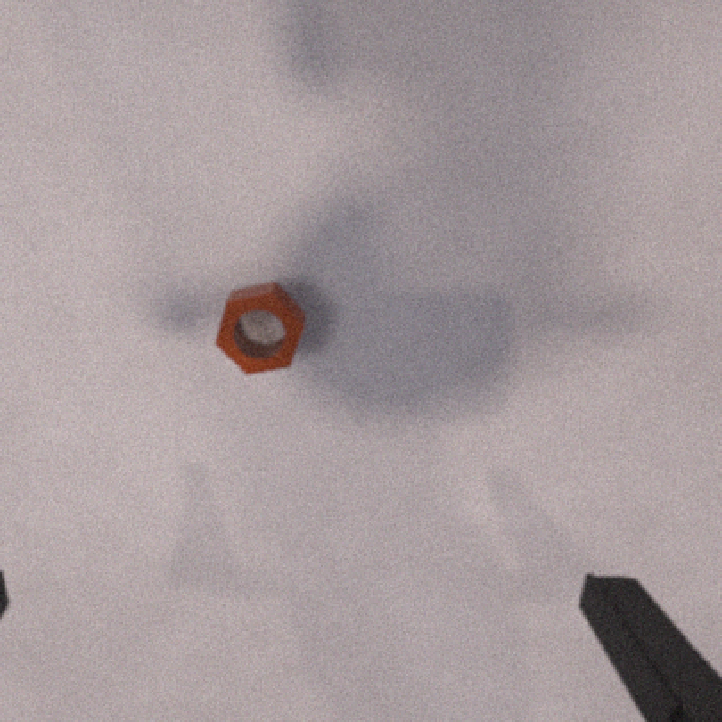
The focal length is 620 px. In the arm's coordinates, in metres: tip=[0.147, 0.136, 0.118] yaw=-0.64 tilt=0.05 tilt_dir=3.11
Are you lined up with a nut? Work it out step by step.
Nut: at (245, 346)
Spot straight below the gripper: (313, 340)
Error right in the picture ≈ -0.023 m
Error up in the picture ≈ 0.000 m
Picture right, in the arm's axes = (cos(yaw), sin(yaw)) = (cos(-0.64), sin(-0.64)) = (0.802, -0.597)
Picture up, in the arm's axes = (-sin(yaw), cos(yaw)) = (0.597, 0.802)
Move = error right × picture right + error up × picture up = -0.023 × (0.802, -0.597) + 0.000 × (0.597, 0.802) = (-0.018, 0.014) m
Goal = tip + move = (0.147, 0.136) + (-0.018, 0.014) = (0.129, 0.150) m
Length of the move = √((-0.018)² + 0.014²) = 0.023 m
Lined up (within 0.02 m)? 0.023 ≥ 0.02, so no
